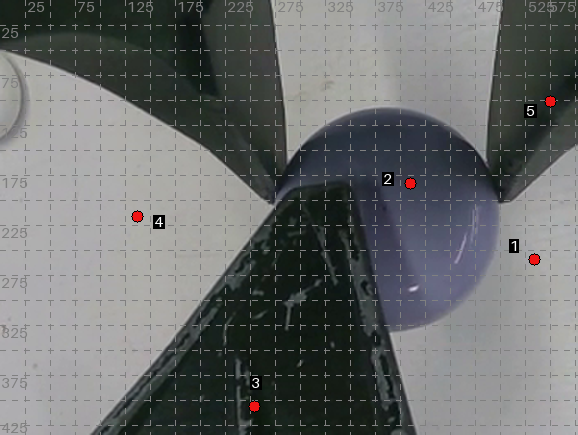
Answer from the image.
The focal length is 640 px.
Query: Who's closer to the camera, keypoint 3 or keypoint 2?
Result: Keypoint 3
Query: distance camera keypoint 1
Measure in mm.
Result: Roughly 250 mm
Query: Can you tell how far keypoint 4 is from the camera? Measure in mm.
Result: Roughly 330 mm
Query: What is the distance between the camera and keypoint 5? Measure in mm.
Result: Roughly 86 mm
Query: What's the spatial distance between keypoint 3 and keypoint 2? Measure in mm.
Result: Roughly 56 mm
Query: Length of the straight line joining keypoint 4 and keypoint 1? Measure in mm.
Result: Roughly 192 mm
